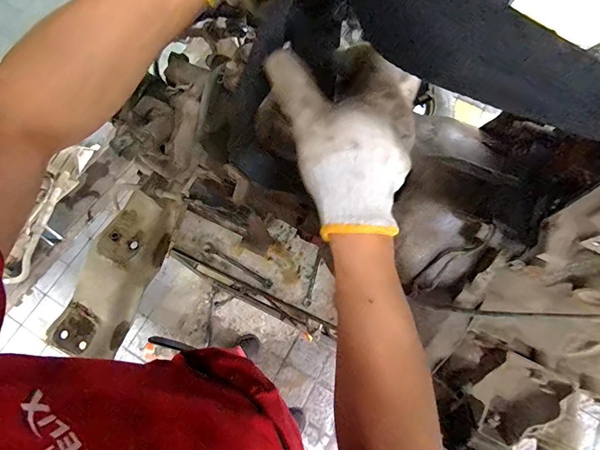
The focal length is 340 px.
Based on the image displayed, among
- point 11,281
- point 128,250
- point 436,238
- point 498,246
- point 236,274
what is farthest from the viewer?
point 11,281

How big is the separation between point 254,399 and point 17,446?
348 millimetres

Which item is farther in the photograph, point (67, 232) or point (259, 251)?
point (67, 232)

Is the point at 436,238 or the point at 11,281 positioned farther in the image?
the point at 11,281

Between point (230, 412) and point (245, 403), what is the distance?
44 millimetres

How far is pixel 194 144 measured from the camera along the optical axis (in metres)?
0.448

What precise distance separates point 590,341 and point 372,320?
312 millimetres

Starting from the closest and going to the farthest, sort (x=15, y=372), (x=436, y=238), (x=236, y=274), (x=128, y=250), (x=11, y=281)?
1. (x=15, y=372)
2. (x=436, y=238)
3. (x=128, y=250)
4. (x=236, y=274)
5. (x=11, y=281)

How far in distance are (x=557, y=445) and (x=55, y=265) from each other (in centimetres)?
182.6

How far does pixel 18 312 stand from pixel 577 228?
6.251ft

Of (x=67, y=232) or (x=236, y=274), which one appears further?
(x=67, y=232)

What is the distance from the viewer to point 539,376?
0.442m

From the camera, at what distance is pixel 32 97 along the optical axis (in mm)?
267

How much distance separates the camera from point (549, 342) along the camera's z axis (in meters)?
0.425

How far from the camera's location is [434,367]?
0.366 m

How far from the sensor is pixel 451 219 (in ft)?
1.143

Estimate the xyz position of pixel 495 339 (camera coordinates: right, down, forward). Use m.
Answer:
(0.244, 0.144, 0.448)

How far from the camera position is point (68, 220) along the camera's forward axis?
5.239 ft

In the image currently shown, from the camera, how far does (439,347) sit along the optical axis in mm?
354

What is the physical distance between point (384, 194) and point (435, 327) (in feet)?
0.575

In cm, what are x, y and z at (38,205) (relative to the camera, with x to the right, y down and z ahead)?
(-121.5, -8.9, 146.9)

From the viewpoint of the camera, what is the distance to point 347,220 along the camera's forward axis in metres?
0.240

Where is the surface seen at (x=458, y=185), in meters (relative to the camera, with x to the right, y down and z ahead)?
(0.152, -0.038, 0.341)
